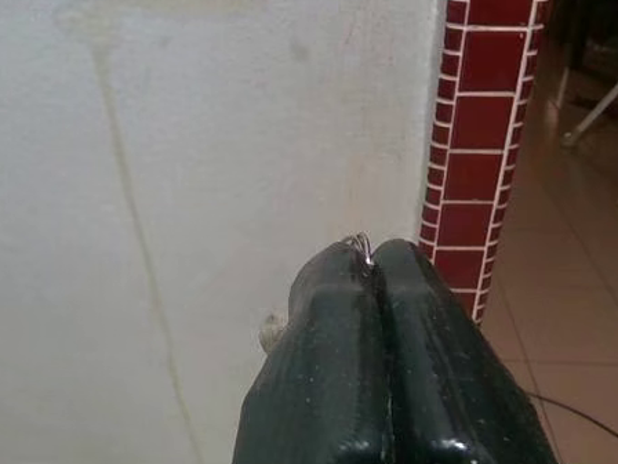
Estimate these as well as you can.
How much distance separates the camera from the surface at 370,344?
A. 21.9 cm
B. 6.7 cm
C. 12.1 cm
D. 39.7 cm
B
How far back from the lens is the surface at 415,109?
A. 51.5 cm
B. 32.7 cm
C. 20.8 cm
A
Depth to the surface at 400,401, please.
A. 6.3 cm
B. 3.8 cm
A
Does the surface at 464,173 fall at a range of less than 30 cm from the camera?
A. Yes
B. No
B
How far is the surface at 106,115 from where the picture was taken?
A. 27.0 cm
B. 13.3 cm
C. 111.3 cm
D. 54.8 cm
D
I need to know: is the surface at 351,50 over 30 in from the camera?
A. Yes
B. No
B
